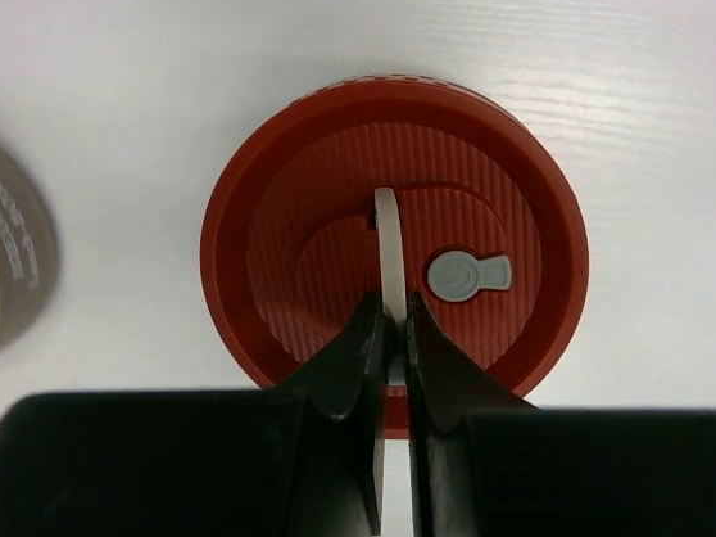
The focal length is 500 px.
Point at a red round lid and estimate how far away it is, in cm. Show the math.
Pixel: (289, 253)
Endpoints: (202, 226), (586, 239)
Apparent size = √((586 - 202)² + (239 - 226)²) = 384 px
Real size ≈ 10.9 cm
Depth = focal length · real size / apparent size = 500 · 10.9 / 384 = 14.2 cm
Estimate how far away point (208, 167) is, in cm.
19.1
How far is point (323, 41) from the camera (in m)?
0.173
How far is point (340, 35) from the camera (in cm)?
17.2
